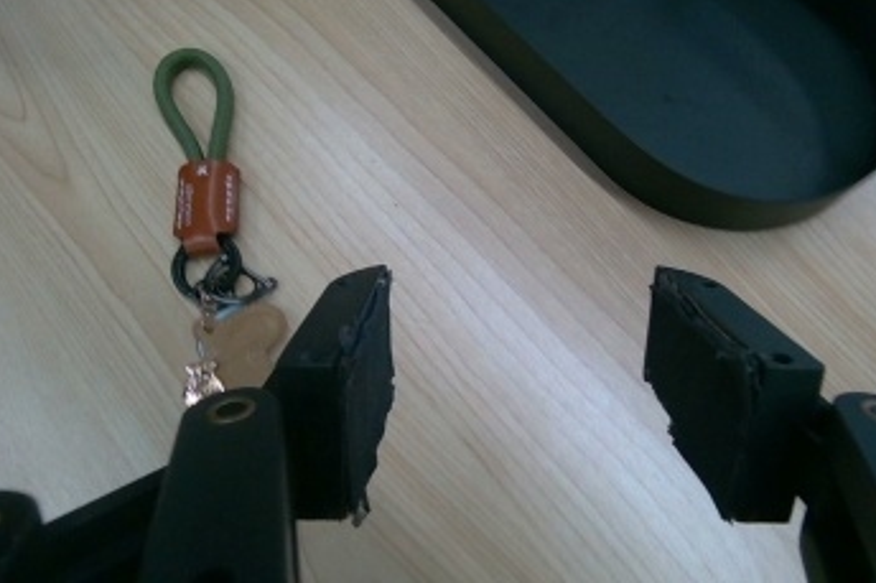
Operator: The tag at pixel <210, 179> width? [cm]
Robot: About 2.4 cm.
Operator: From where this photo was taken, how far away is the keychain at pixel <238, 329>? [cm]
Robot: About 21.1 cm.
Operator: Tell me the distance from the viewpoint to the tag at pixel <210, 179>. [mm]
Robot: About 224 mm.
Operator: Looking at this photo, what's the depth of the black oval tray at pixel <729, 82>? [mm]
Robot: About 262 mm.
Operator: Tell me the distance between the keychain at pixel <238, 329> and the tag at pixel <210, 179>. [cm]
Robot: About 6.4 cm.
